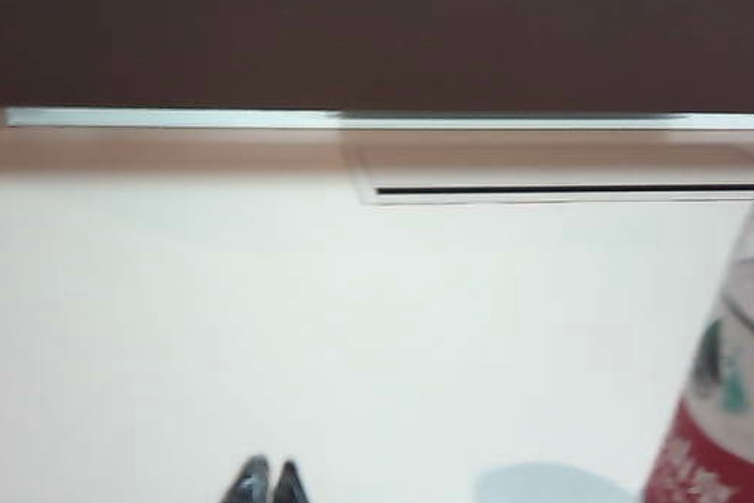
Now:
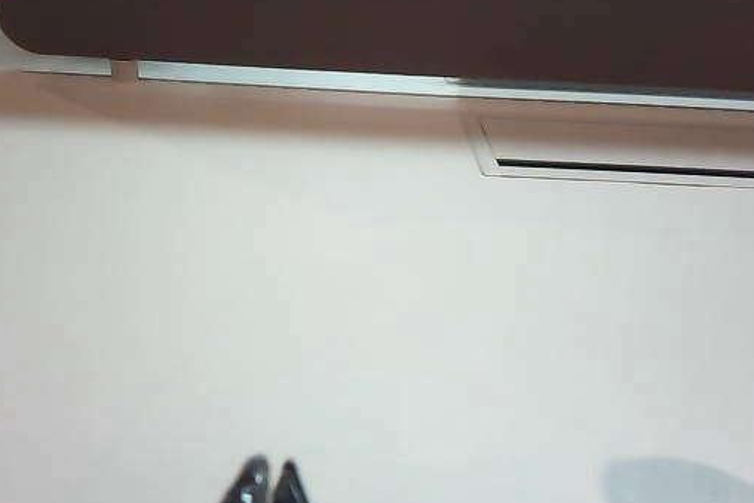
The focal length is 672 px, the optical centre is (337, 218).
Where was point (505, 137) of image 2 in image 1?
[383, 165]
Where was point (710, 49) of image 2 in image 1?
[562, 75]
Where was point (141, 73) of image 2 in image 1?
[11, 120]
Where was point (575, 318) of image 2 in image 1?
[448, 336]
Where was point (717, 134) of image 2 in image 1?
[575, 152]
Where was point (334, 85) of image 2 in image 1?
[216, 123]
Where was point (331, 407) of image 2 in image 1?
[212, 450]
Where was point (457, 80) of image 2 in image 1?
[337, 113]
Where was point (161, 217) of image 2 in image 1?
[32, 270]
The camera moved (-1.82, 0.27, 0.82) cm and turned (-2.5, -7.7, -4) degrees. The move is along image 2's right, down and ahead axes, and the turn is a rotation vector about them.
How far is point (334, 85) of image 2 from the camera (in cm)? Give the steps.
Same point in image 1: (216, 123)
Lens distortion: small
With the camera's turn undone = (216, 123) rotated by (2.5, 7.7, 4) degrees = (315, 89)
Shift in x = 315 - 334 = -19 px
Pixels from centre = 315 - 337 = -22 px
Depth = (focal length * move right - pixels from centre * move ahead) / shift = (672 * (-1.82) - (-22) * 0.82) / (-19) = (-1223.04 - (-18.04)) / (-19) = -1205 / (-19) = 63.4 cm
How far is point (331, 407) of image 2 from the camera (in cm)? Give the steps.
Same point in image 1: (212, 450)
Lens distortion: small
With the camera's turn undone = (212, 450) rotated by (2.5, 7.7, 4) degrees = (290, 408)
Shift in x = 290 - 331 = -41 px
Pixels from centre = 290 - 337 = -47 px
Depth = (focal length * move right - pixels from centre * move ahead) / shift = (672 * (-1.82) - (-47) * 0.82) / (-41) = (-1223.04 - (-38.54)) / (-41) = -1184.5 / (-41) = 28.9 cm
